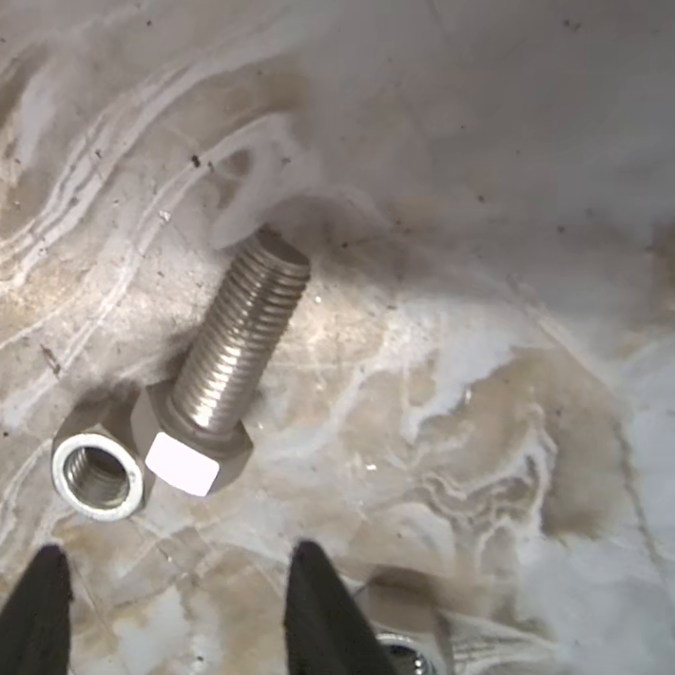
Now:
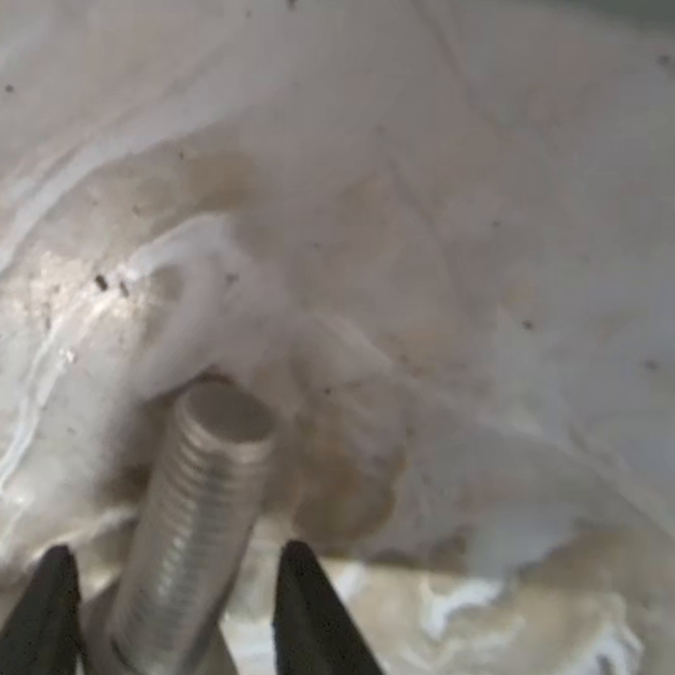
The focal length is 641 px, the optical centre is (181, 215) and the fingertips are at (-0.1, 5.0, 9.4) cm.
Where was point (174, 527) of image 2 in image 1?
[235, 319]
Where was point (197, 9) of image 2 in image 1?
out of view
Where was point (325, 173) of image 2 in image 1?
[353, 89]
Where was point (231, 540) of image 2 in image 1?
[273, 335]
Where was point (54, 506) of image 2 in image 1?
[141, 334]
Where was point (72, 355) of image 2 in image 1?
[168, 215]
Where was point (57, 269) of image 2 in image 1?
[165, 151]
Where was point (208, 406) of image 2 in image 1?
[265, 244]
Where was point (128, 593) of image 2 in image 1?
[189, 370]
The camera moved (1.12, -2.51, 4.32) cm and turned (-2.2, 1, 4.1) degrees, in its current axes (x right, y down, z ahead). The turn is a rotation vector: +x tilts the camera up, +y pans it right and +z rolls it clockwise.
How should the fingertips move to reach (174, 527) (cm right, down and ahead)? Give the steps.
In image 1: (235, 319)
Lens distortion: small
With the camera's turn undone = (235, 319) rotated by (2.2, -1, -4.1) degrees = (230, 290)
Shift in y = 290 - 527 = -237 px
Pixels from centre = 290 - 215 = 75 px
Depth = (focal length * move down - pixels from centre * move ahead) / shift = (641 * (-2.51) - 75 * 4.32) / (-237) = (-1608.91 - 324) / (-237) = -1932.91 / (-237) = 8.2 cm
Right of the camera ~ -0.1 cm
Down from the camera ~ 3.7 cm
Offset = (right, down, depth) - fingertips = (-0.1, 3.7, 8.2) - (-0.1, 5.0, 9.4) = (0.0, -1.3, -1.2) cm
Would the fingertips close on that exact spot? maybe
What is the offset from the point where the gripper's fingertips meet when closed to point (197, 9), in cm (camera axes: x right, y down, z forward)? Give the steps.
In image 1: out of view, so can't triangulate
Estimated depth ~ 7.7 cm
Right of the camera ~ 0.2 cm
Down from the camera ~ -2.3 cm
Offset = (right, down, depth) - fingertips = (0.2, -2.3, 7.7) - (-0.1, 5.0, 9.4) = (0.3, -7.3, -1.7) cm
Would the fingertips close on that exact spot? no
